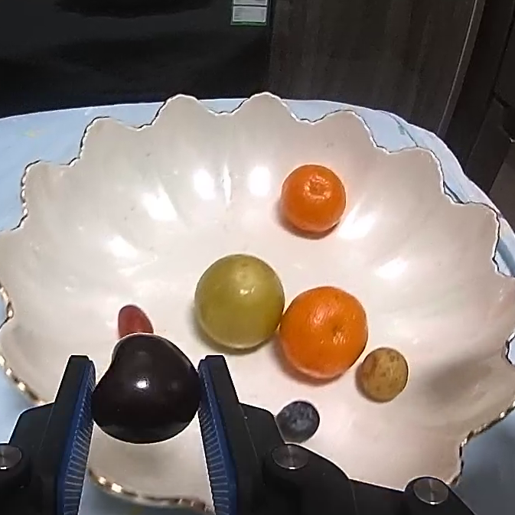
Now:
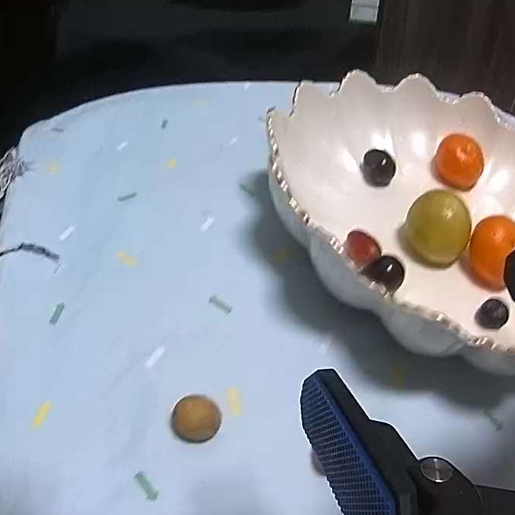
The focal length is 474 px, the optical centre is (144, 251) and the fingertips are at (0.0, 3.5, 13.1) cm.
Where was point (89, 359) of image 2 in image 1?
out of view
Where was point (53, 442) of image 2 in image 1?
out of view
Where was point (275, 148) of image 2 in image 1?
[25, 213]
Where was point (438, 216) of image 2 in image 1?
[226, 293]
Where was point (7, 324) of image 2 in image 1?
out of view
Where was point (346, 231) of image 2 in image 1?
[119, 305]
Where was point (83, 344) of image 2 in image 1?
out of view
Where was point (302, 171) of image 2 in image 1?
[79, 229]
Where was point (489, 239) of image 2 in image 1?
[303, 322]
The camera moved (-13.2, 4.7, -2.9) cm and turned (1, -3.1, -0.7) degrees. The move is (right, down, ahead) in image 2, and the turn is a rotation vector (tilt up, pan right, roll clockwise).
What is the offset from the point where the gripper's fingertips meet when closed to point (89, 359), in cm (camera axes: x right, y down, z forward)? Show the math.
Match in image 1: out of view, so can't triangulate
Depth ≈ 24.6 cm
Right of the camera ≈ -3.0 cm
Down from the camera ≈ 5.7 cm
From the fingertips = (right, down, depth) − fingertips = (-3.0, 5.7, 24.6) − (0.0, 3.5, 13.1) = (-3.0, 2.2, 11.5) cm
Between the fingers? no
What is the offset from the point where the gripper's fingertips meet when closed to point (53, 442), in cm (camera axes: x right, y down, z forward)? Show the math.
Match in image 1: out of view, so can't triangulate
Depth ≈ 21.2 cm
Right of the camera ≈ -4.4 cm
Down from the camera ≈ 9.2 cm
From the fingertips = (right, down, depth) − fingertips = (-4.4, 9.2, 21.2) − (0.0, 3.5, 13.1) = (-4.4, 5.7, 8.1) cm
Between the fingers? no
